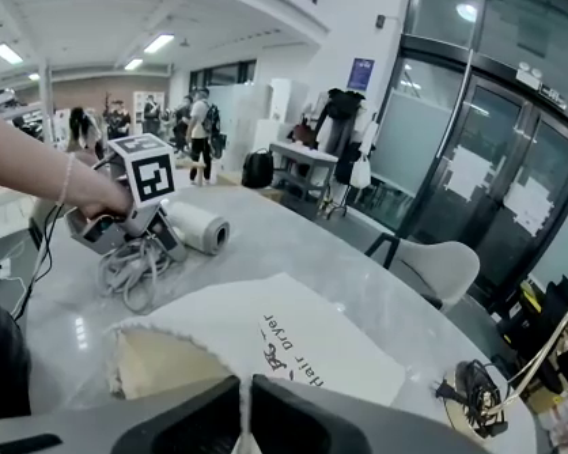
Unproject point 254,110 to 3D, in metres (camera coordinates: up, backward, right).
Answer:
(1.918, -3.283, -0.419)

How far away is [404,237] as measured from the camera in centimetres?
283.0

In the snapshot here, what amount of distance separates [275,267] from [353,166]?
2478mm

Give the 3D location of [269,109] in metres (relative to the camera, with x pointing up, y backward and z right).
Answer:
(1.913, -3.271, -0.180)

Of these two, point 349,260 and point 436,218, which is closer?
point 349,260

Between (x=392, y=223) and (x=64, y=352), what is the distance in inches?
133.43

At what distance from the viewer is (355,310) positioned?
34.3 cm

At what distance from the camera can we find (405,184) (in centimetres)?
275.1

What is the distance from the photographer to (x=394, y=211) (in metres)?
2.911

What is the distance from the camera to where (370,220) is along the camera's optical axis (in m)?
3.118

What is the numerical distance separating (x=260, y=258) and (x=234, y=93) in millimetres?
4150

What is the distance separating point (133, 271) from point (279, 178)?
2722 millimetres

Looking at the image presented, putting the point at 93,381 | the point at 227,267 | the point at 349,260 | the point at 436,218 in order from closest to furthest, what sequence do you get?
the point at 93,381, the point at 227,267, the point at 349,260, the point at 436,218

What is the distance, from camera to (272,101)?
3.154 metres

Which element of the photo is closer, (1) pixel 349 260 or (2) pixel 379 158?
(1) pixel 349 260

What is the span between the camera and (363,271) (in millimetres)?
468

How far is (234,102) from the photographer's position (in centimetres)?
361.2
